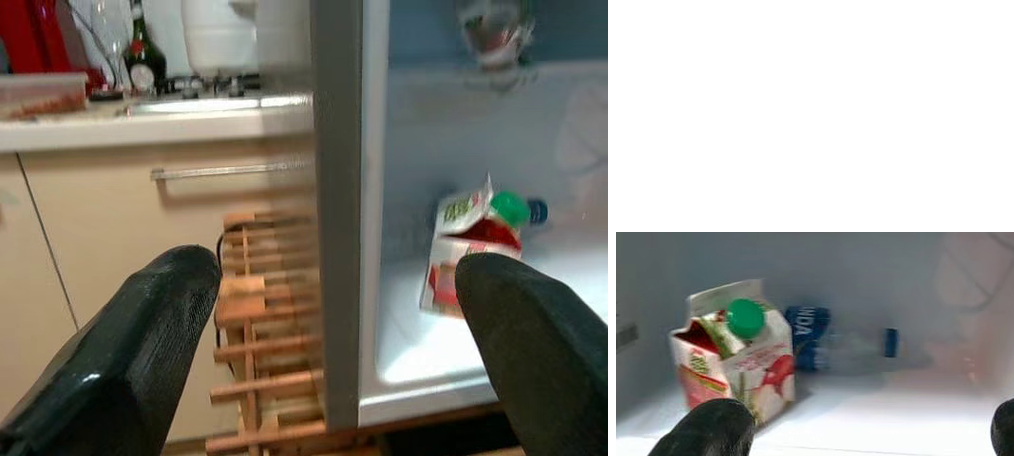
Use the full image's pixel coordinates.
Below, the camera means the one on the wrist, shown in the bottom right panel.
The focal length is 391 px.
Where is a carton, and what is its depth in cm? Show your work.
Location: (735, 360)
Edge pixels: (677, 372), (792, 343)
Size in pixels = sqrt((792 - 677)^2 + (372 - 343)^2) = 119 px
Real size: about 9.4 cm
Distance = focal length * real size / size in pixels = 391 * 9.4 / 119 = 30.9 cm
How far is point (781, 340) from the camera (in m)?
0.310
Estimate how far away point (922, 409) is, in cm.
36.2
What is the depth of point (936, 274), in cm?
39.7
